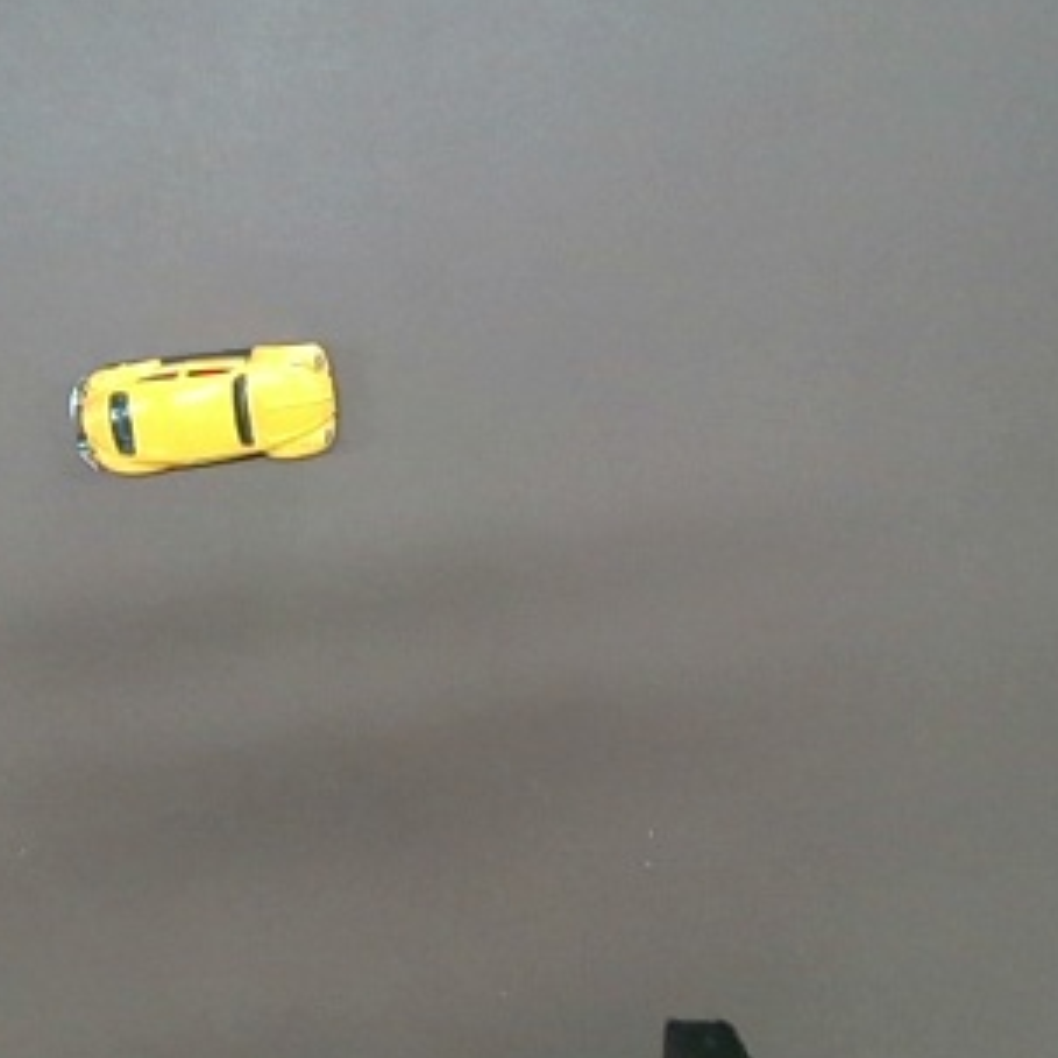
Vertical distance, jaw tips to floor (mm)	435
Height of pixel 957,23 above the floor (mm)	0
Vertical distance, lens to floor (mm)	582
